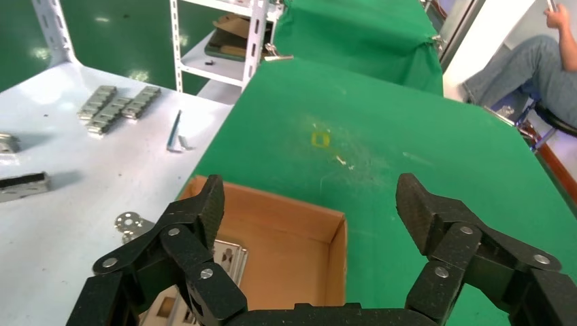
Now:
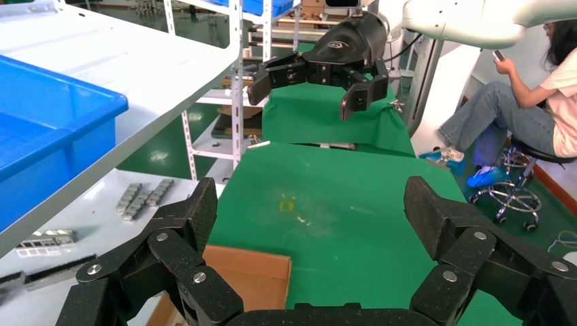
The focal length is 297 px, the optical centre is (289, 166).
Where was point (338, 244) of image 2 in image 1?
[393, 201]
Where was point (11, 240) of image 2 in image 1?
out of view
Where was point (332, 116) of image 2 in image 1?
[359, 44]
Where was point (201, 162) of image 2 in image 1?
[189, 81]
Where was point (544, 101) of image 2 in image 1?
out of view
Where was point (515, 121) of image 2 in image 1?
[551, 86]
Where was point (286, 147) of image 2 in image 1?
[315, 67]
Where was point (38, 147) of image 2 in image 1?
out of view
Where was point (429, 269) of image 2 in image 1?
hidden
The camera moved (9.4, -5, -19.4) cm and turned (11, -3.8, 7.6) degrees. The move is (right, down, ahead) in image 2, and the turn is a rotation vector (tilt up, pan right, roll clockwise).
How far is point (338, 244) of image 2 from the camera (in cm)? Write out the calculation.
In image 1: (393, 201)
Lens distortion: small
With the camera's turn undone = (393, 201) rotated by (-11, 3.8, -7.6) degrees = (428, 246)
Parallax in x = 428 - 338 = 90 px
Pixels from centre = 428 - 289 = 139 px
Depth = (focal length * move right - pixels from centre * move ahead) / parallax = (297 * 9.4 - 139 * (-19.4)) / 90 = (2791.8 - (-2696.6)) / 90 = 5488.4 / 90 = 61.0 cm
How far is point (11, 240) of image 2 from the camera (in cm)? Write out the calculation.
In image 1: out of view, so can't triangulate
Depth by eye: about 24.2 cm
